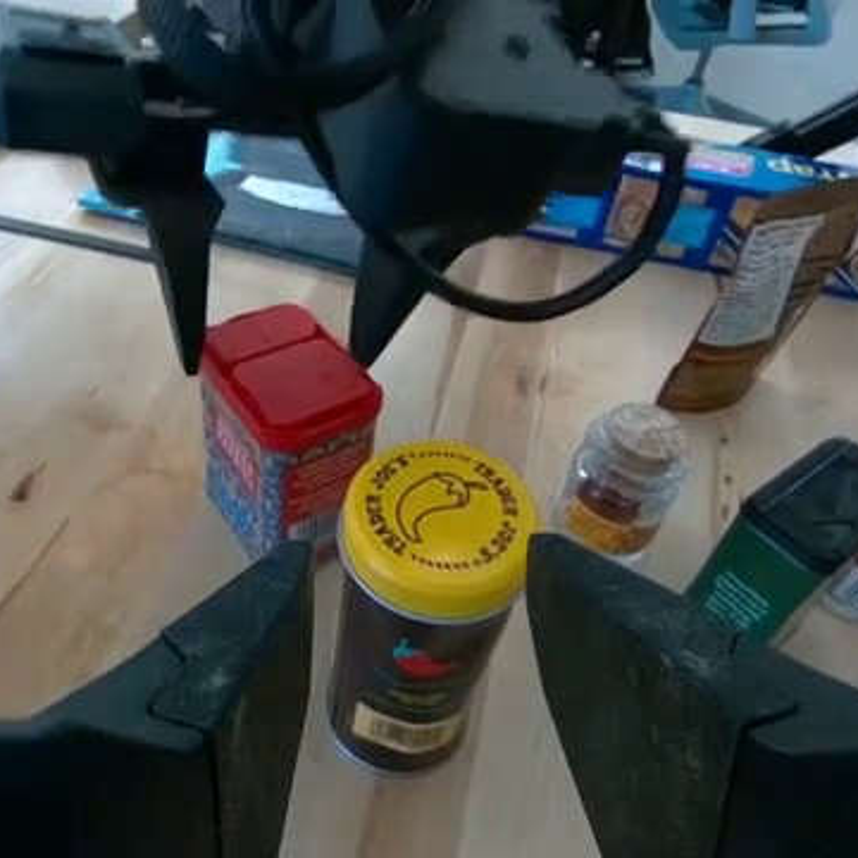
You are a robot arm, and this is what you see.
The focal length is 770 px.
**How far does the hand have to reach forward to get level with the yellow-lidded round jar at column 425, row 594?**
About 2 in.

